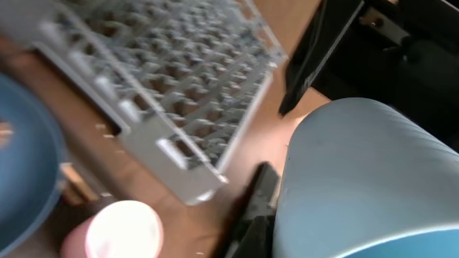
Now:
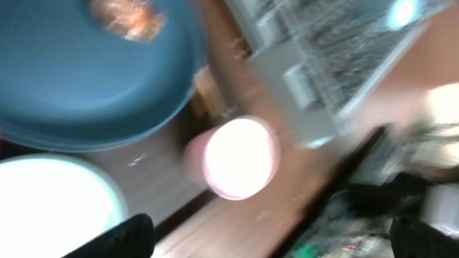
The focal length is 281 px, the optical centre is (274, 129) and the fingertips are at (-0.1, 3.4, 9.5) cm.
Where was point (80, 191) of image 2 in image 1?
out of view
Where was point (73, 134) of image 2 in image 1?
out of view
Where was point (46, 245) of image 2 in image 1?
out of view
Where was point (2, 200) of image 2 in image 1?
out of view
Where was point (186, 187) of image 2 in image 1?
out of view
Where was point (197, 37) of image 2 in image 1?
[55, 131]
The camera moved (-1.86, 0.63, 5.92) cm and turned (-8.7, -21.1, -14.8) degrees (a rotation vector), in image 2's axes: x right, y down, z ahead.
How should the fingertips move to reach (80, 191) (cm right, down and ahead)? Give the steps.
Same point in image 1: out of view, so can't triangulate
Depth by eye ≈ 23.2 cm
Right of the camera ≈ -16.2 cm
Down from the camera ≈ 5.1 cm
Offset = (right, down, depth) - fingertips = (-16.2, 5.1, 23.2) - (-0.1, 3.4, 9.5) = (-16.1, 1.7, 13.7) cm
Between the fingers? no
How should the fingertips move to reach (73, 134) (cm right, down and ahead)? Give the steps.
Same point in image 1: out of view, so can't triangulate
Depth by eye ≈ 23.7 cm
Right of the camera = (x - centre x) · depth / focal length = (73 - 274) · 23.7 / 281 = -17.0 cm
Down from the camera = (y - centre y) · depth / focal length = (134 - 129) · 23.7 / 281 = 0.4 cm
Offset = (right, down, depth) - fingertips = (-17.0, 0.4, 23.7) - (-0.1, 3.4, 9.5) = (-16.9, -3.0, 14.2) cm
Between the fingers? no
